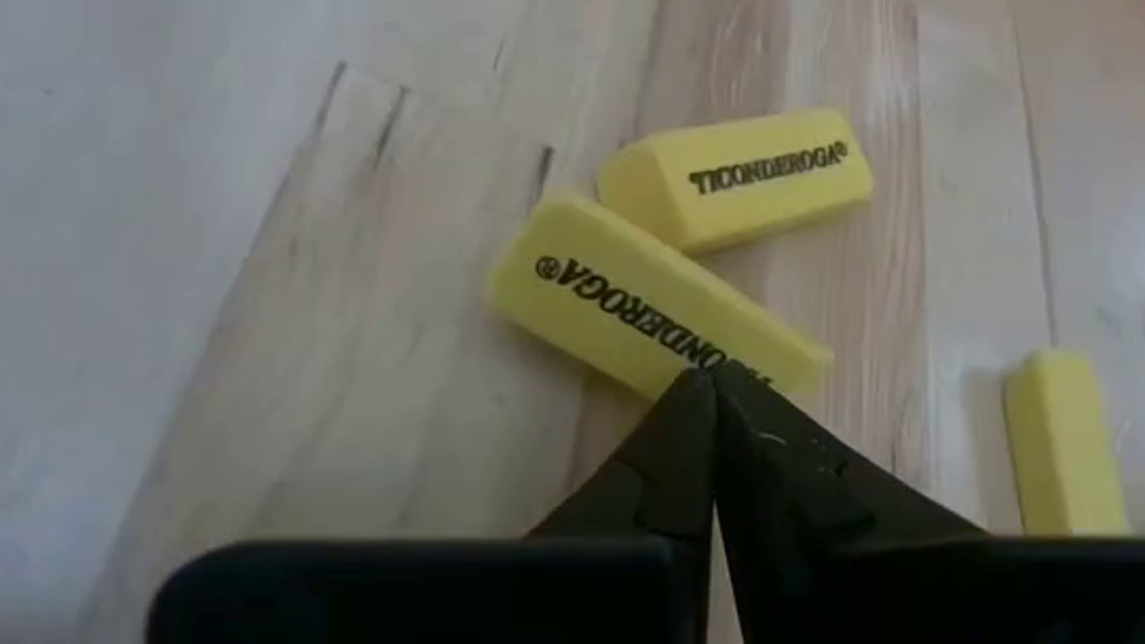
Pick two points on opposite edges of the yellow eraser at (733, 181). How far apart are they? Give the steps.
Real size ~ 2.3 cm
Edge pixels: (719, 125), (748, 237)
Size in the image = sqrt((748 - 719)**2 + (237 - 125)**2) = 116 px
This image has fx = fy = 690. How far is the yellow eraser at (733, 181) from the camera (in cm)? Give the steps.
Distance = focal length * real size / size in the image = 690 * 2.3 / 116 = 13.7 cm
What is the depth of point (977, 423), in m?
0.16
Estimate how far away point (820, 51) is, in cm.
17.5
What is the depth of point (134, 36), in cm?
10.2
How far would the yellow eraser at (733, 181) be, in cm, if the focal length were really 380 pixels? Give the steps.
Distance = focal length * real size / size in the image = 380 * 2.3 / 116 = 7.5 cm
